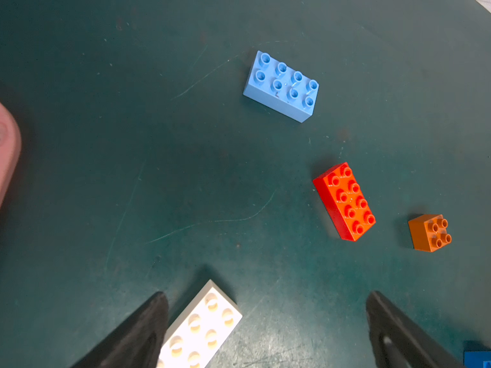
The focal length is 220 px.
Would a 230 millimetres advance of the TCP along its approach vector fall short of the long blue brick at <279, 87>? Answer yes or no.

no

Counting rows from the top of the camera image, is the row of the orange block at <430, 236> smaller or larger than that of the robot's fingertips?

smaller

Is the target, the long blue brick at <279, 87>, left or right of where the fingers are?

right

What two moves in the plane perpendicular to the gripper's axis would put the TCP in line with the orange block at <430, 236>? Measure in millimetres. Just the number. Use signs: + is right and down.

(174, 59)

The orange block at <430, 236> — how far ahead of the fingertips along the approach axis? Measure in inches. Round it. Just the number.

5

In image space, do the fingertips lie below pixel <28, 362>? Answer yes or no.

no

